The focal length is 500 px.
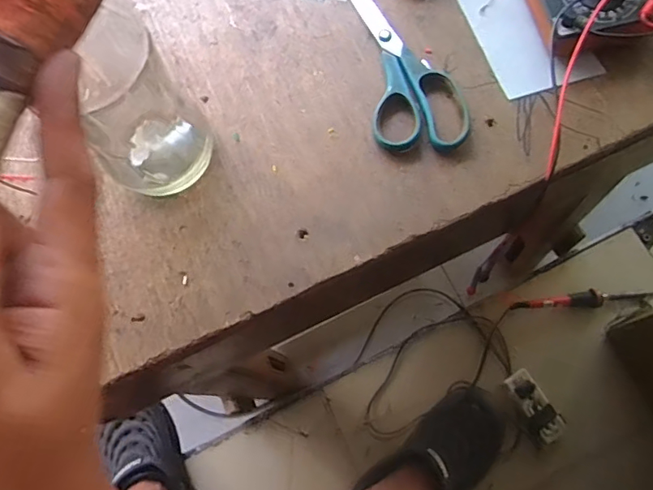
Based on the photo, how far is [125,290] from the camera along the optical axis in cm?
39.2

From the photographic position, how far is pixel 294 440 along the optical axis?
81.2cm

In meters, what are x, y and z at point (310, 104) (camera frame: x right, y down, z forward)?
(-0.013, -0.118, 0.422)

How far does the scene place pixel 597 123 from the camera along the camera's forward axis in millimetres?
386

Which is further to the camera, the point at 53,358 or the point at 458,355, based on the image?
the point at 458,355

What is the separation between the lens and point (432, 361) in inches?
32.40

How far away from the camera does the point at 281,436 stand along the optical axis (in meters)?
0.818

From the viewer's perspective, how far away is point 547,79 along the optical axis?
39.9 centimetres

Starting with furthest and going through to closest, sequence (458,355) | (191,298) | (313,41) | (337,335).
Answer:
(337,335)
(458,355)
(313,41)
(191,298)

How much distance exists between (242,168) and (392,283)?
0.575 ft

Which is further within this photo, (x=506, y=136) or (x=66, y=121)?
(x=506, y=136)

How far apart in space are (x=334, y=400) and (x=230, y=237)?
1.677ft

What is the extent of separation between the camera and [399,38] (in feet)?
1.384

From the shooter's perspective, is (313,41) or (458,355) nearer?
(313,41)

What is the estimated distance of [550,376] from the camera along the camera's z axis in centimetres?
86.6

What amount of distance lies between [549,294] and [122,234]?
0.684m

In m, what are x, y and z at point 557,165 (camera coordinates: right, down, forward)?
(0.183, -0.063, 0.378)

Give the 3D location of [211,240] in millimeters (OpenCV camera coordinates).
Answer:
(-87, -4, 395)

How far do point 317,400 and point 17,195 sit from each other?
0.551 metres

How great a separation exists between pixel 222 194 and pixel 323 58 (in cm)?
14.7

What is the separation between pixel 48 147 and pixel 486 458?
2.443ft

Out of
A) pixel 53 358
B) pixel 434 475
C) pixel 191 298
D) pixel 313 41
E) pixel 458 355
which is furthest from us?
pixel 458 355

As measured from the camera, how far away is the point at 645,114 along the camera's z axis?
38.4 cm
